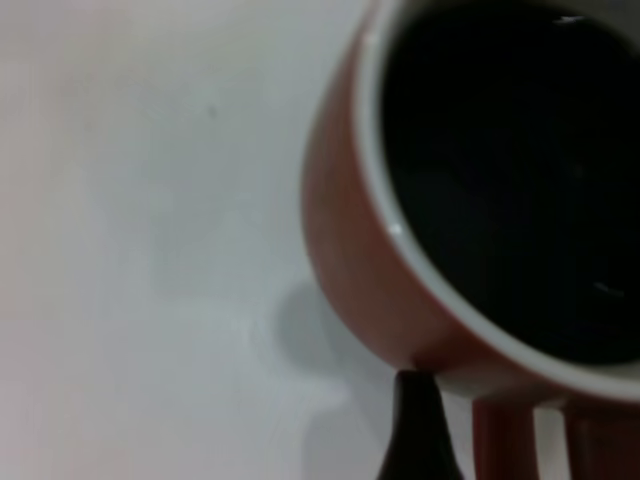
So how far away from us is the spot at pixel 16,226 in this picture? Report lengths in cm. 18.2 centimetres.
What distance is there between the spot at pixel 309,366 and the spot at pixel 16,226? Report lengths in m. 0.097 metres.
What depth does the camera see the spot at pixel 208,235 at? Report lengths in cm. 18.7 centimetres.
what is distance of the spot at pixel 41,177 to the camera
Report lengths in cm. 18.5 centimetres.
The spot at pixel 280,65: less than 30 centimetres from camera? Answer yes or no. Yes.
